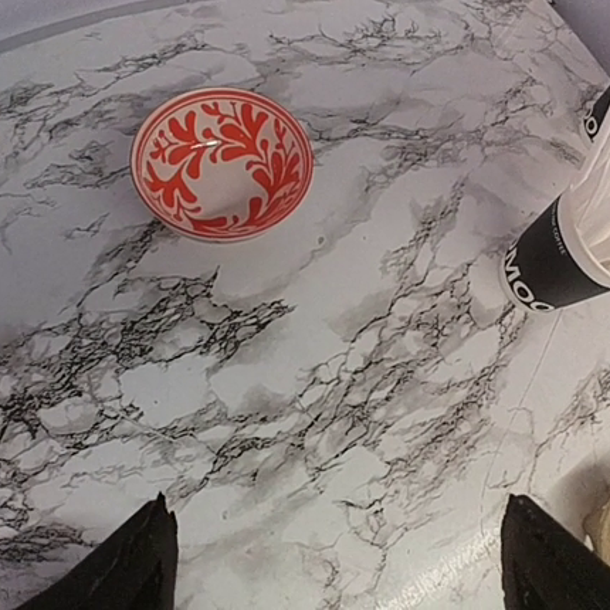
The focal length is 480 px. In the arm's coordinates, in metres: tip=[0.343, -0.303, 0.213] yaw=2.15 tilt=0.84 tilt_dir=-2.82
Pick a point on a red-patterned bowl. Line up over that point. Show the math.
Red-patterned bowl: pixel (219, 159)
Spot straight below the gripper: (248, 482)
Gap right in the image ≈ -0.033 m
Gap up in the image ≈ 0.218 m
Image right, in the arm's axes = (cos(yaw), sin(yaw)) = (cos(2.15), sin(2.15)) = (-0.547, 0.837)
Image up, in the arm's axes = (-sin(yaw), cos(yaw)) = (-0.837, -0.547)
Move = gap right × image right + gap up × image up = -0.033 × (-0.547, 0.837) + 0.218 × (-0.837, -0.547) = (-0.164, -0.147) m
New position = tip + move = (0.343, -0.303) + (-0.164, -0.147) = (0.179, -0.450) m
Length of the move = √((-0.164)² + (-0.147)²) = 0.220 m
Lined up already (within 0.02 m)? 0.220 ≥ 0.02, so no
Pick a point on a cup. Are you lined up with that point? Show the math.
Cup: pixel (549, 270)
Spot straight below the gripper: (248, 482)
Gap right in the image ≈ 0.196 m
Gap up in the image ≈ 0.135 m
Image right, in the arm's axes = (cos(yaw), sin(yaw)) = (cos(2.15), sin(2.15)) = (-0.547, 0.837)
Image up, in the arm's axes = (-sin(yaw), cos(yaw)) = (-0.837, -0.547)
Move = gap right × image right + gap up × image up = 0.196 × (-0.547, 0.837) + 0.135 × (-0.837, -0.547) = (-0.220, 0.090) m
New position = tip + move = (0.343, -0.303) + (-0.220, 0.090) = (0.123, -0.213) m
Length of the move = √((-0.220)² + 0.090²) = 0.238 m
Lined up (within 0.02 m)? 0.238 ≥ 0.02, so no
